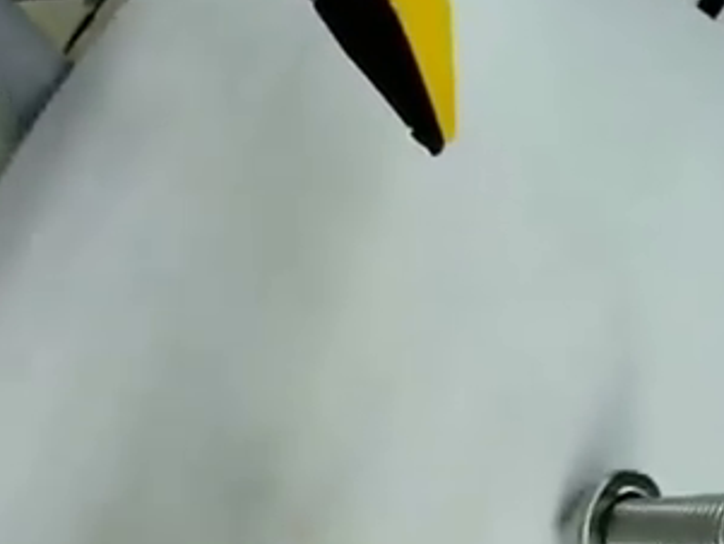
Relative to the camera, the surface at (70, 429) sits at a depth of twelve centimetres.
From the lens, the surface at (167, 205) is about fifteen centimetres away.
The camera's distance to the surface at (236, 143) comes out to seventeen centimetres.
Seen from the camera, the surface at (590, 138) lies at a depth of twenty centimetres.
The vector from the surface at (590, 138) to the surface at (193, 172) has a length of sixteen centimetres.
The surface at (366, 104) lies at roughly nineteen centimetres from the camera.
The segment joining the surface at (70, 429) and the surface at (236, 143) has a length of eleven centimetres.
